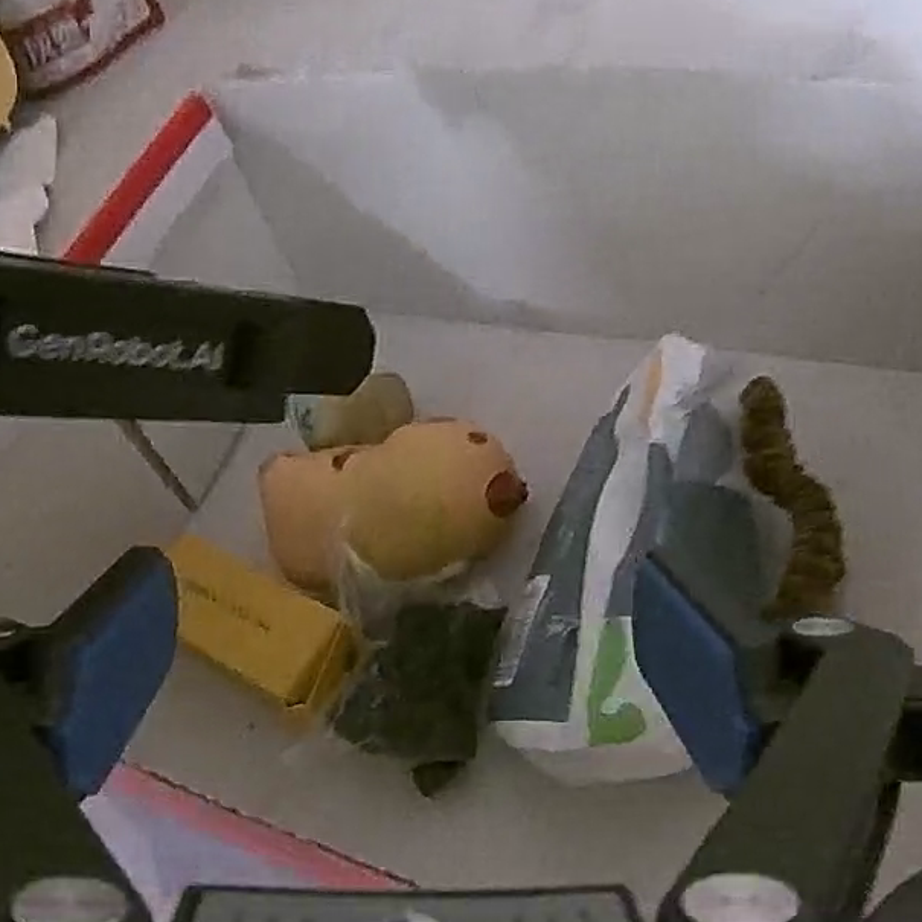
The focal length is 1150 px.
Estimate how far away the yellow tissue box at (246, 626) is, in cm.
33.5
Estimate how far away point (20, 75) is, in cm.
65.2
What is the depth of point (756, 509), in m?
0.277
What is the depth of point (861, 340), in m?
0.329
